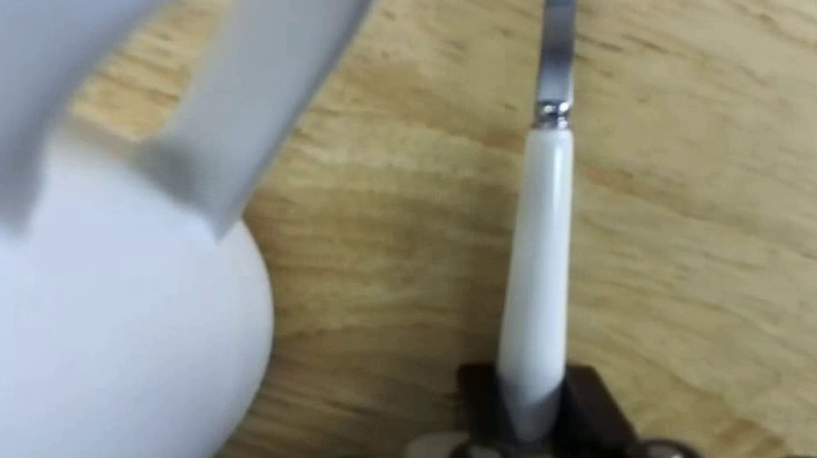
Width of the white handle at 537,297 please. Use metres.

That'd be about 0.011 metres.

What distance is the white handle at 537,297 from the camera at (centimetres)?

Maybe 15.5 centimetres.

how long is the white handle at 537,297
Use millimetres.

Somewhere around 59 millimetres.

